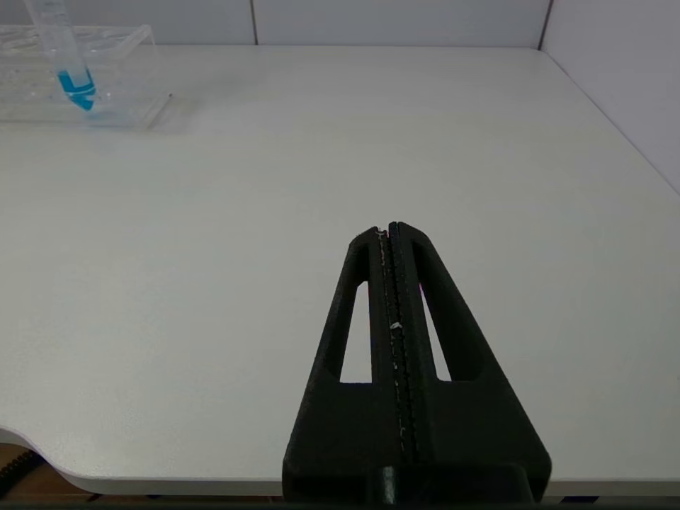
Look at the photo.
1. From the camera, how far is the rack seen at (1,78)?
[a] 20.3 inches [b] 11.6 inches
a
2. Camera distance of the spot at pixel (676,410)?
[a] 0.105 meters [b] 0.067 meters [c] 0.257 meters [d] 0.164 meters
c
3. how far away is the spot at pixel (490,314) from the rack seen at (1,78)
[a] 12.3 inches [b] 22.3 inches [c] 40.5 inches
b
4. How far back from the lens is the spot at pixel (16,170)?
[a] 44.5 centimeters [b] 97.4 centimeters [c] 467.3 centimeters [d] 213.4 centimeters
a
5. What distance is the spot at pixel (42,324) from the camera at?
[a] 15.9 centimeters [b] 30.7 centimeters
b
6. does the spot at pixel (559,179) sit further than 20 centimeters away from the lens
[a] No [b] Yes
b
